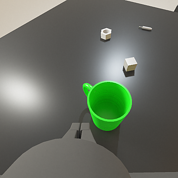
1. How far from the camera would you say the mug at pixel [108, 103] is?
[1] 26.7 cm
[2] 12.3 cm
[1] 26.7 cm
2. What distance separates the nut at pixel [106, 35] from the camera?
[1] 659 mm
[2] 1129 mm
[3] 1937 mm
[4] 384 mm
[4] 384 mm
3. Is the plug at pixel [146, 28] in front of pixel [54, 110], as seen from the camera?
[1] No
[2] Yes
[1] No
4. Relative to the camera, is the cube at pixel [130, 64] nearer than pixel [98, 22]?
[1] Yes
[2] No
[1] Yes
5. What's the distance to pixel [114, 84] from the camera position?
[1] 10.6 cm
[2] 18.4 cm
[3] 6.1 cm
[2] 18.4 cm
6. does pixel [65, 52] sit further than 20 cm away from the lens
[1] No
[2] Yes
[2] Yes
